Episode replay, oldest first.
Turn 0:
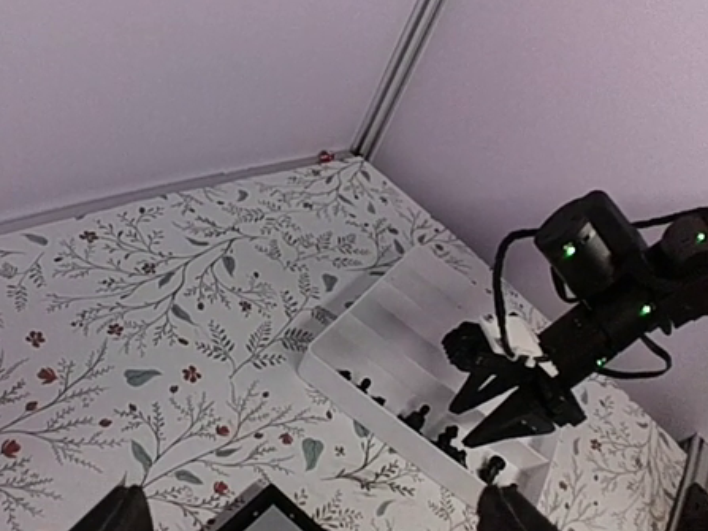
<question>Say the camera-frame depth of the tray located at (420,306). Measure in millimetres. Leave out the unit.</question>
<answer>632</answer>
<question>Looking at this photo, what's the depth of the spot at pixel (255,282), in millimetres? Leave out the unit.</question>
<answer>572</answer>
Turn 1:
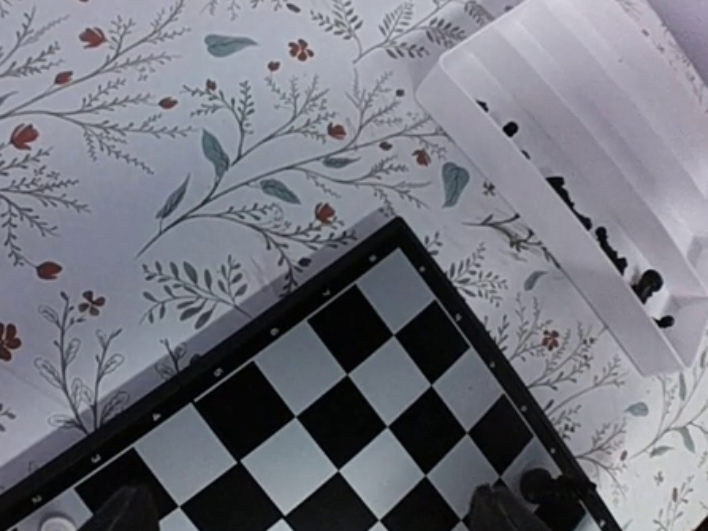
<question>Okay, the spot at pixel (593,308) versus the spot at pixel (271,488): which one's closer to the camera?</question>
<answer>spot at pixel (271,488)</answer>
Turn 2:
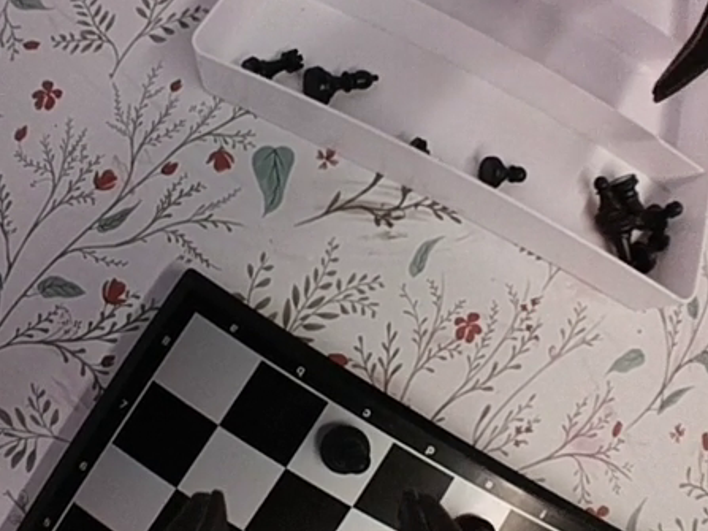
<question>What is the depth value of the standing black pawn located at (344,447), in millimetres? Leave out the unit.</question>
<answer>206</answer>
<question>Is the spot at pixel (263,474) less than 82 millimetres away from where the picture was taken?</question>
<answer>no</answer>
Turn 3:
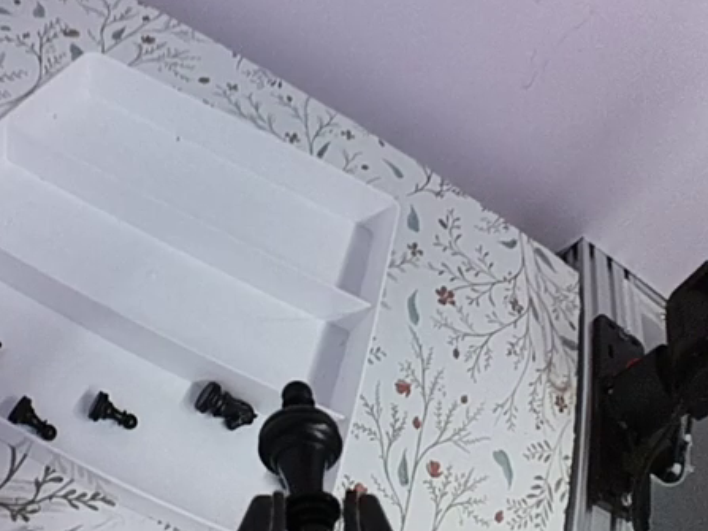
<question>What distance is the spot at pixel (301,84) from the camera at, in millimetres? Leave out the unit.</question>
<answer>547</answer>
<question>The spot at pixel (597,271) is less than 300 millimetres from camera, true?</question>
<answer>no</answer>
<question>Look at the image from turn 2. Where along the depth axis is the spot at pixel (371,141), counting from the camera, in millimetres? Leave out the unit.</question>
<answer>226</answer>
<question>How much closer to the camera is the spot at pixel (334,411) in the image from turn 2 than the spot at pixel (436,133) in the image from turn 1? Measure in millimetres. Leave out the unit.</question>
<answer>122</answer>
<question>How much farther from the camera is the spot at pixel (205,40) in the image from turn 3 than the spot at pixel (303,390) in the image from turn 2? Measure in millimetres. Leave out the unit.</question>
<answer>280</answer>
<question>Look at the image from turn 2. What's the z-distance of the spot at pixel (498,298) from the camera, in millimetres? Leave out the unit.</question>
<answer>250</answer>
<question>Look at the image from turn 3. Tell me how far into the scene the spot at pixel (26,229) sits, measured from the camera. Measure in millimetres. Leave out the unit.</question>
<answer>280</answer>
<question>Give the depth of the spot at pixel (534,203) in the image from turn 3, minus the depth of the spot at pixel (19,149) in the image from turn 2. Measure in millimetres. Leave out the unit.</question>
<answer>351</answer>
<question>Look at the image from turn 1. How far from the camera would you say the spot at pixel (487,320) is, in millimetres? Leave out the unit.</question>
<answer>304</answer>
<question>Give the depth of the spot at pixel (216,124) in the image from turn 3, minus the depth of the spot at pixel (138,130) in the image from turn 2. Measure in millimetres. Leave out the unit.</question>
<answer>138</answer>
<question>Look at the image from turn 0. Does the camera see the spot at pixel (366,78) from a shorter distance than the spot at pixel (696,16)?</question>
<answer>no</answer>
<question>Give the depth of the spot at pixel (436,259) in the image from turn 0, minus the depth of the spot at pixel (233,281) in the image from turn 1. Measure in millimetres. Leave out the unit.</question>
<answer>442</answer>
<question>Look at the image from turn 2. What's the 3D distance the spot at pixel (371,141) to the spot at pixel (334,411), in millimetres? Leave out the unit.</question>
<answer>113</answer>
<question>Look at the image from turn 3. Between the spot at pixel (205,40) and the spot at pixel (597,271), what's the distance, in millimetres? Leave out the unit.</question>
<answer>480</answer>
